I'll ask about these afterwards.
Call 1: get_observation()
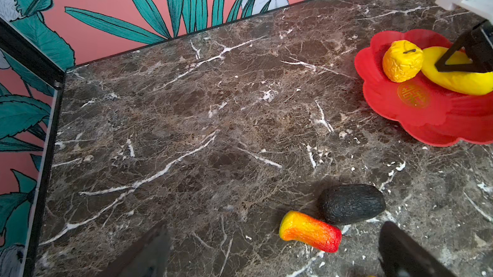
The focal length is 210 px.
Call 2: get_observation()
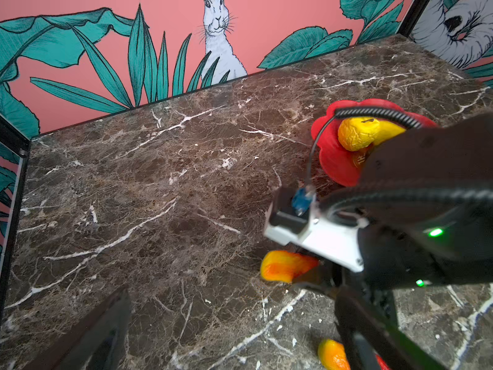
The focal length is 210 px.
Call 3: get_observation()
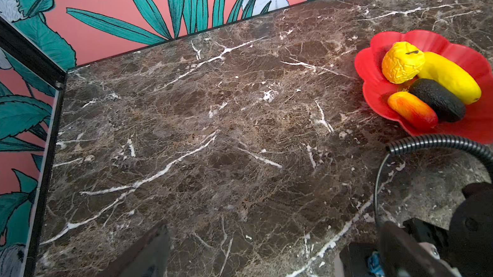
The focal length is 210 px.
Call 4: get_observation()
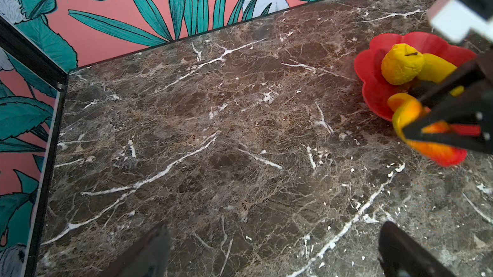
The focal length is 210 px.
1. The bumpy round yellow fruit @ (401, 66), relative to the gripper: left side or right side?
right
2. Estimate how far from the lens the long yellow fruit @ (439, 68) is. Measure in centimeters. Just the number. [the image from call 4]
38.3
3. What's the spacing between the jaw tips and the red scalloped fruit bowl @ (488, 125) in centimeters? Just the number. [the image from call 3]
41.6
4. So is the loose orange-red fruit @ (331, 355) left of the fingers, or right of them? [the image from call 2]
right
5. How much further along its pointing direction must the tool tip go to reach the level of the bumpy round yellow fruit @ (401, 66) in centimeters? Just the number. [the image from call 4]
32.2
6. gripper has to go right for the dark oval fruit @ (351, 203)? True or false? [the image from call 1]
True.
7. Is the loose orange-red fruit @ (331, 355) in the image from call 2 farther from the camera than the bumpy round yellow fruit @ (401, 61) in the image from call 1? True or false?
False.
